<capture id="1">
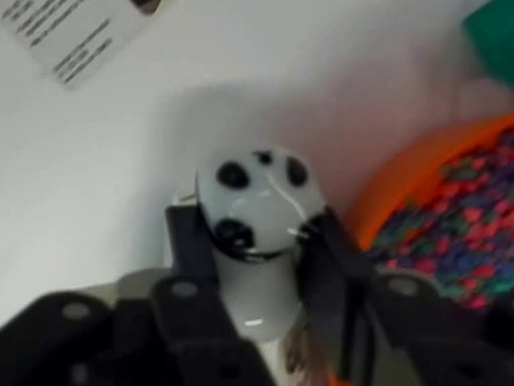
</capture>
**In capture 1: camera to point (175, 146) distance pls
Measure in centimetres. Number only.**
32.1

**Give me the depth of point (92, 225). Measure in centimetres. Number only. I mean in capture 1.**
32.7

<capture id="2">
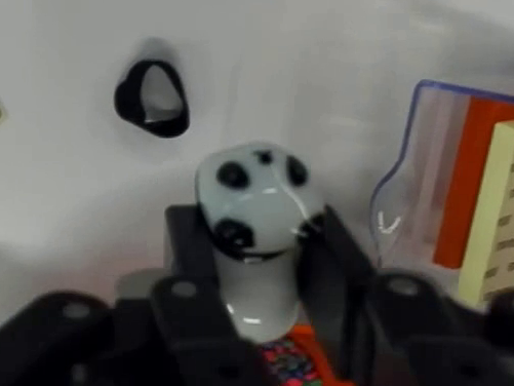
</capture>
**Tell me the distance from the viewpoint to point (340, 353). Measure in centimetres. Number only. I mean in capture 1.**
14.5

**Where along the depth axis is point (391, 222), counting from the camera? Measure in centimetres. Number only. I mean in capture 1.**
36.3

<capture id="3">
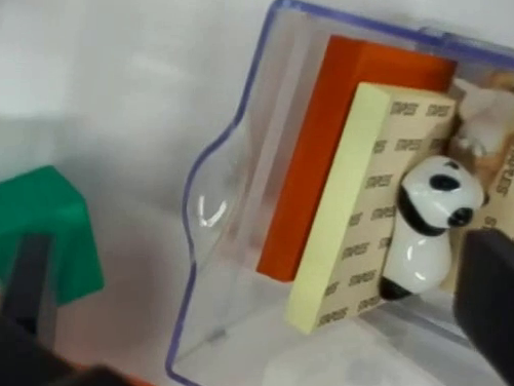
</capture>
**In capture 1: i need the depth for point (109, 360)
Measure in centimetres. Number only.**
11.7

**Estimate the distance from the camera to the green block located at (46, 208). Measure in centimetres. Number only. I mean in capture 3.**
20.1

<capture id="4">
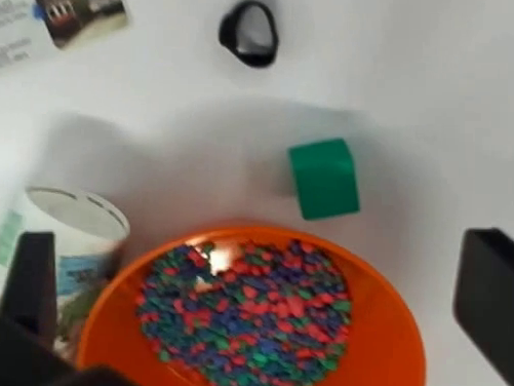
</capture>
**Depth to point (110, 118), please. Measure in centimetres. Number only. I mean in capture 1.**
30.8

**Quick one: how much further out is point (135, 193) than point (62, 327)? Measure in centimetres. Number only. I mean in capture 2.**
20.8

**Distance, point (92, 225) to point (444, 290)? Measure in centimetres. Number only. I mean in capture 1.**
17.5

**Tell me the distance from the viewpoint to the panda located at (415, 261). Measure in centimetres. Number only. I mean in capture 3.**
27.0

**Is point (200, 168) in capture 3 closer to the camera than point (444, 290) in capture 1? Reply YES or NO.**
YES.

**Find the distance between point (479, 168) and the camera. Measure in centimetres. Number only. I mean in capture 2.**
34.1

